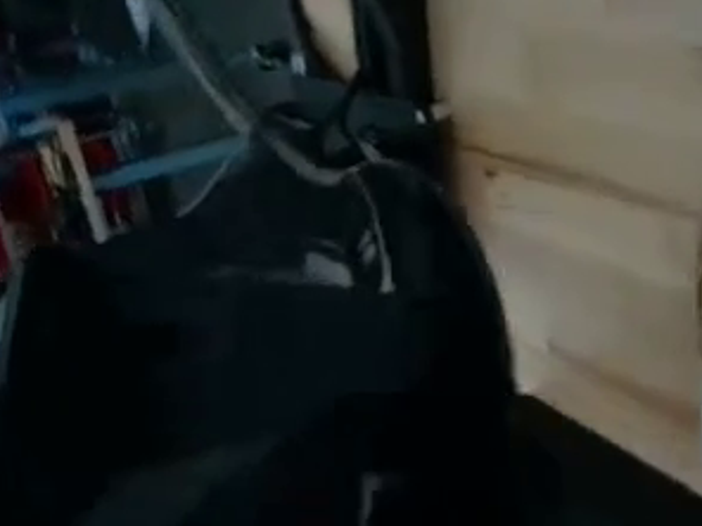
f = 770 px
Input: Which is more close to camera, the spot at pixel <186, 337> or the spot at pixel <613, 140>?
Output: Depth-wise, of the spot at pixel <186, 337> and the spot at pixel <613, 140>, the nearer is the spot at pixel <186, 337>.
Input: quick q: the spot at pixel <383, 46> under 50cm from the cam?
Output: No.
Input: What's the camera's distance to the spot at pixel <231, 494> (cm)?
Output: The estimated depth of the spot at pixel <231, 494> from the camera is 7.2cm.
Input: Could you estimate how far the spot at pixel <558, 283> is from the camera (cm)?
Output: The estimated depth of the spot at pixel <558, 283> from the camera is 53.5cm.
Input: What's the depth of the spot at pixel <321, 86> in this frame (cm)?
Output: The distance from the camera to the spot at pixel <321, 86> is 69.0cm.
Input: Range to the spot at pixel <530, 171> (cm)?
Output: The spot at pixel <530, 171> appears at a camera distance of 52.4cm.
